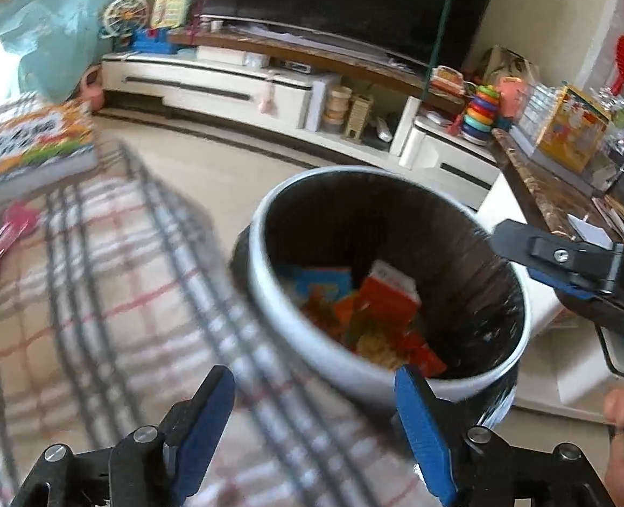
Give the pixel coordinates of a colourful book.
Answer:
(26,148)

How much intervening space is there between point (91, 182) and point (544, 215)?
2.215 feet

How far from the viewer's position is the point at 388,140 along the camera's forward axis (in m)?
1.295

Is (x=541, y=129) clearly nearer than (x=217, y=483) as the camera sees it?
No

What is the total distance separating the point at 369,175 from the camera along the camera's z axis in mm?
276

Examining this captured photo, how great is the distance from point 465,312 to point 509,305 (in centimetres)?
5.4

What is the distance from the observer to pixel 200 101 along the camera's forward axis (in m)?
1.291

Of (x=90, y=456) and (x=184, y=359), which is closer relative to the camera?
(x=90, y=456)

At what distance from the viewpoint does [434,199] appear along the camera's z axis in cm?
27.8

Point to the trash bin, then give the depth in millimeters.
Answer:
(328, 363), 146 millimeters

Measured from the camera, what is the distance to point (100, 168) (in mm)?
239

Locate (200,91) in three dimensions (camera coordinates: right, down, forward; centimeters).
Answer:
(-47.3, -70.7, 125.9)

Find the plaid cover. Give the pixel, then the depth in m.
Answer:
(112, 342), 0.141 m

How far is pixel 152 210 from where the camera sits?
0.681 feet

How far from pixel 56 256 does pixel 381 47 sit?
1.338 meters

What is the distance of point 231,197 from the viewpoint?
1065 mm

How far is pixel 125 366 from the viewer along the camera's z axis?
135 millimetres

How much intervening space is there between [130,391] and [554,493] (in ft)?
0.546

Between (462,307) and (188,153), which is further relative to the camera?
(188,153)

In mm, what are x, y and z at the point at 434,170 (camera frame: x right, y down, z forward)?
(466, -324, 1190)
